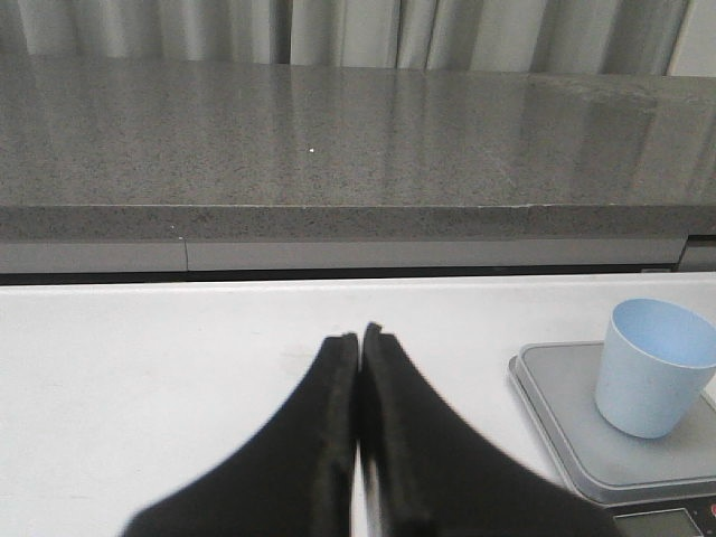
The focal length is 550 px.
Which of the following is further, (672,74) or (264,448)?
(672,74)

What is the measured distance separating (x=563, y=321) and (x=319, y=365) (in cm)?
52.9

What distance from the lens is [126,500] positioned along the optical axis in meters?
0.383

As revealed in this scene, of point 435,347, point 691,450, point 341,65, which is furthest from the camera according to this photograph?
point 341,65

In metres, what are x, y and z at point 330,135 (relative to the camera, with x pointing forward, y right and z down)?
(0.761, -0.039, -0.149)

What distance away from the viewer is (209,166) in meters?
0.647

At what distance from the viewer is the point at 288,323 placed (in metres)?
0.555

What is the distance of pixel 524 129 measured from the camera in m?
0.834

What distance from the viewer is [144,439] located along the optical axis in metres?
0.428

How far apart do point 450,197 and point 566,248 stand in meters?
0.163

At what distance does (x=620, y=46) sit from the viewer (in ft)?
3.908

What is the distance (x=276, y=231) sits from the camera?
584mm

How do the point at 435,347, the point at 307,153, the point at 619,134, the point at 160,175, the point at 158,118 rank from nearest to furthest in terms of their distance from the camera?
1. the point at 435,347
2. the point at 160,175
3. the point at 307,153
4. the point at 158,118
5. the point at 619,134

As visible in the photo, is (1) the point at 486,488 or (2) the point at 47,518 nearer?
(1) the point at 486,488

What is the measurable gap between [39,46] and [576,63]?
43.18 inches

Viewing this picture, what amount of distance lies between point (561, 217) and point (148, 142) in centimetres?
51.1

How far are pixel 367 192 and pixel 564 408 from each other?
29.9 cm

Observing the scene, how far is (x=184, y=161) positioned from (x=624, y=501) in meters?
0.551

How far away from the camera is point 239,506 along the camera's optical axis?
0.199ft

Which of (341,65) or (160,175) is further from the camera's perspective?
(341,65)

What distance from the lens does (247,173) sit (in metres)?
0.634

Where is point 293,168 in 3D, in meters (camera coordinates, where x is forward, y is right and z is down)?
(0.657, -0.078, -0.090)

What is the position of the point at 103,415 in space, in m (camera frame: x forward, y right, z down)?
(0.444, -0.205, 0.138)
